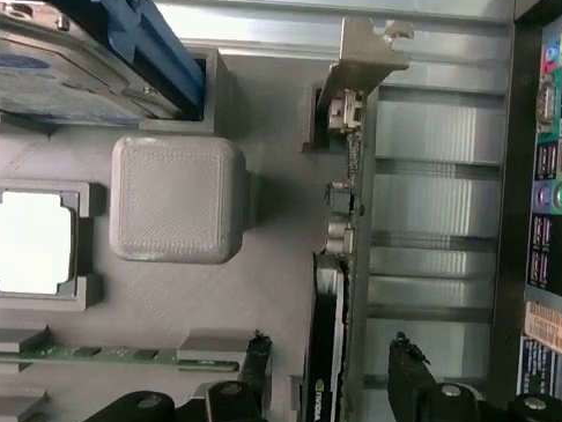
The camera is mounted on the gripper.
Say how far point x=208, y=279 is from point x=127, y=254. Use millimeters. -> About 142 mm apart.
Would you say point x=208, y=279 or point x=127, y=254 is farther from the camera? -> I think point x=208, y=279.
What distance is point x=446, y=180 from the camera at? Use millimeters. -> Looks like 245 mm.
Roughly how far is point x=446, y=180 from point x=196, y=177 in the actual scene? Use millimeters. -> approx 180 mm
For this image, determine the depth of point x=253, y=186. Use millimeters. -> Around 242 mm.
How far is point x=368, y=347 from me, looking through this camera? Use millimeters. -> Around 250 mm.
